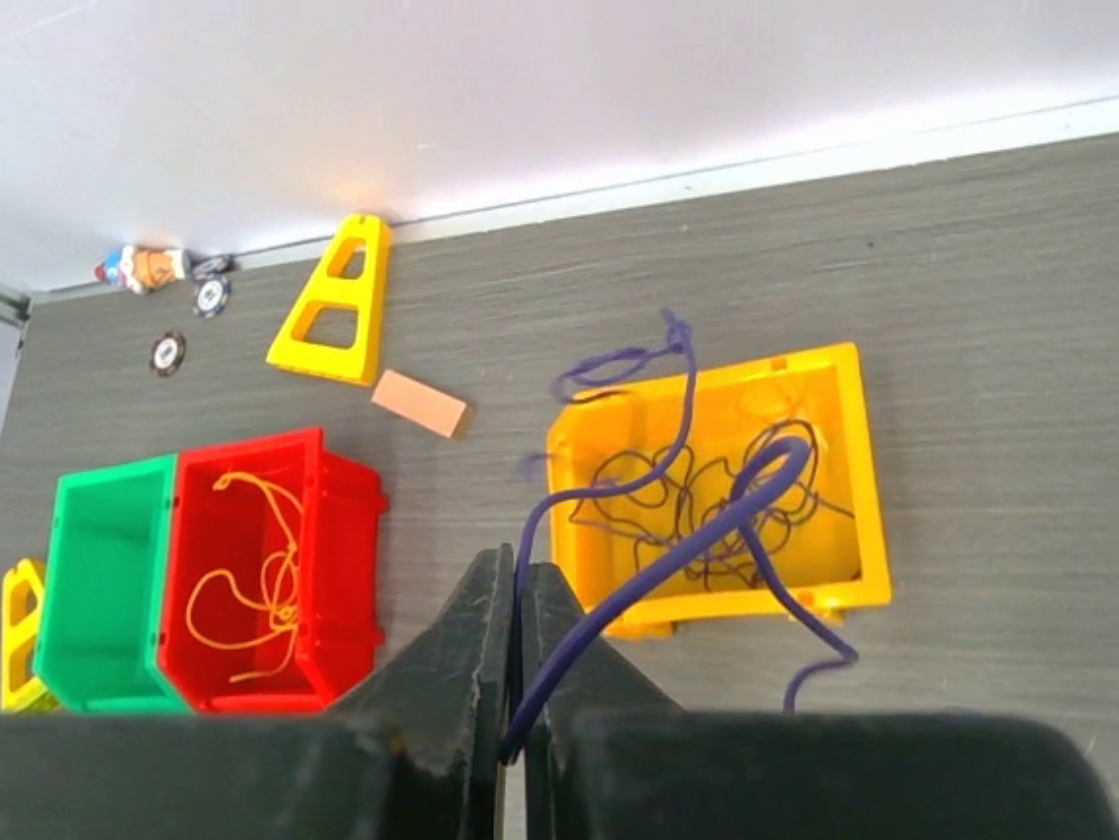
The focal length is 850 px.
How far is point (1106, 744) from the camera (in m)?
0.374
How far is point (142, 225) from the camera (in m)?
0.694
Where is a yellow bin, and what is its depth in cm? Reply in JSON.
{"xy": [764, 394], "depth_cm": 42.3}
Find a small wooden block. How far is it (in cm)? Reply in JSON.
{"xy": [415, 402], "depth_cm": 57.5}
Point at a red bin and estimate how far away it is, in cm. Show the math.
Location: (270, 634)
Edges: (168, 567), (374, 573)
Apparent span = √((374 − 168)² + (573 − 567)²) = 206 px
Real span ≈ 13.2 cm
Depth = focal length × real span / apparent span = 850 × 13.2 / 206 = 54.5 cm
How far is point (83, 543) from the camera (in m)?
0.618
